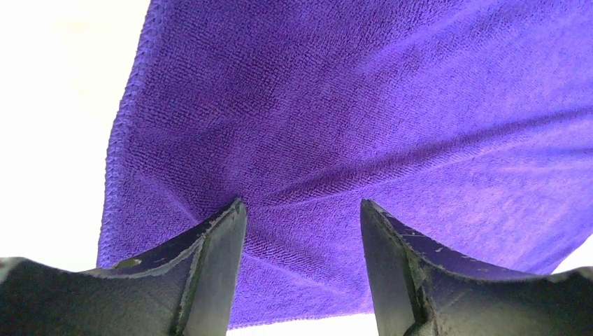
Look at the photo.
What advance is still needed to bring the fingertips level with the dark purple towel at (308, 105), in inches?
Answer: Approx. 1.1 in.
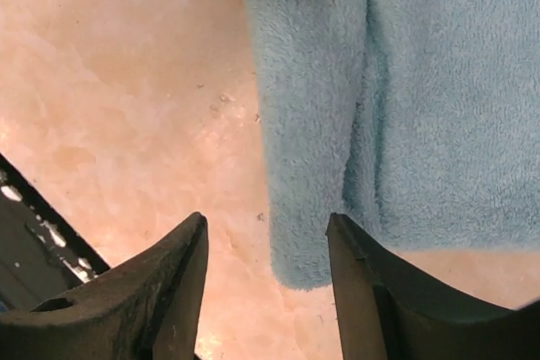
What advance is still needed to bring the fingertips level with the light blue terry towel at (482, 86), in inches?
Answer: Approx. 2.1 in.
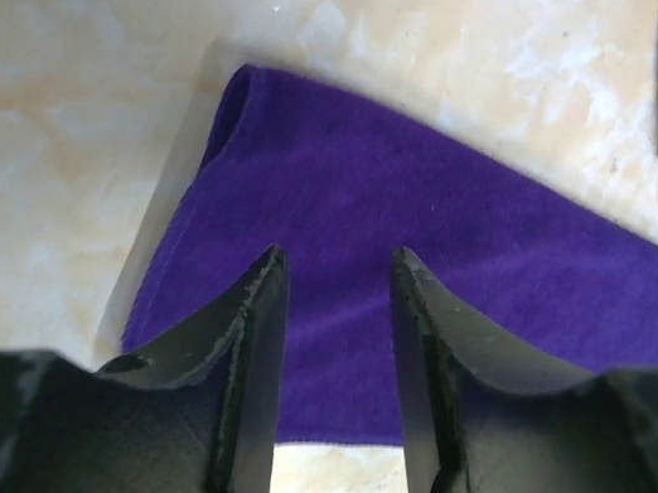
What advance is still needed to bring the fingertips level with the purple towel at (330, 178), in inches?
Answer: Approx. 1.8 in.
